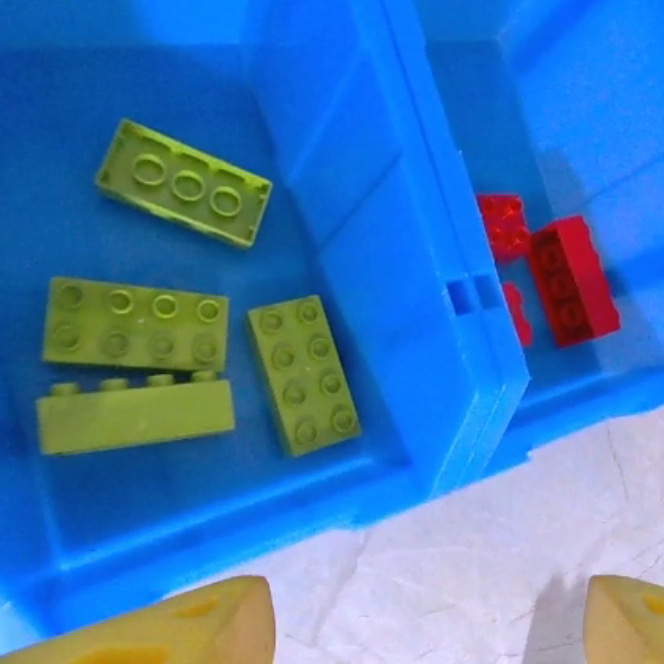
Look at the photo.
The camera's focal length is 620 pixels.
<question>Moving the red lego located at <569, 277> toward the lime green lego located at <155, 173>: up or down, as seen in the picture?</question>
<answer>up</answer>
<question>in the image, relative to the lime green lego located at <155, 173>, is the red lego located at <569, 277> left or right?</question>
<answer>right</answer>
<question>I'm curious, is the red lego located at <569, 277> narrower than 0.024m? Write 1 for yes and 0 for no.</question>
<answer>0</answer>
